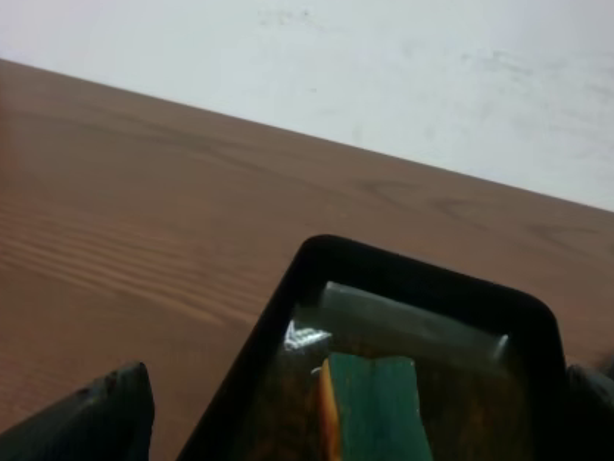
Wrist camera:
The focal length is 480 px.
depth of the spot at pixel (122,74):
63.3 centimetres
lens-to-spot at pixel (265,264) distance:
39.0 centimetres
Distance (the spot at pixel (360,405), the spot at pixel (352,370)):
2.3 centimetres
